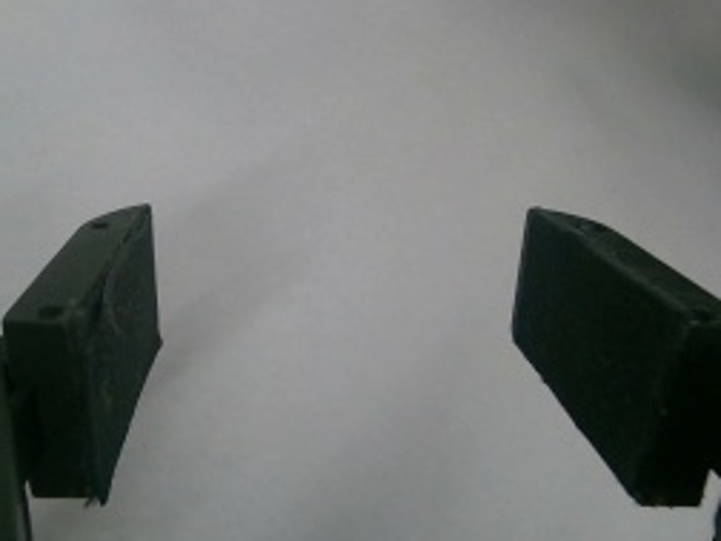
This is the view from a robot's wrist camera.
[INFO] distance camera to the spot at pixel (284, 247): 0.165 meters
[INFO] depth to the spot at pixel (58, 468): 0.069 meters
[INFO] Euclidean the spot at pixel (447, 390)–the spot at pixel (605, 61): 0.175 meters
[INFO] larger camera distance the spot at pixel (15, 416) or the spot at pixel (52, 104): the spot at pixel (52, 104)
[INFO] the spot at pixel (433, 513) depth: 0.160 meters
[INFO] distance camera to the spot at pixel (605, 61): 0.274 meters
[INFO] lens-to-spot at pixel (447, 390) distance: 0.174 meters
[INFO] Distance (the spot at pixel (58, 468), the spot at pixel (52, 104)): 0.108 meters
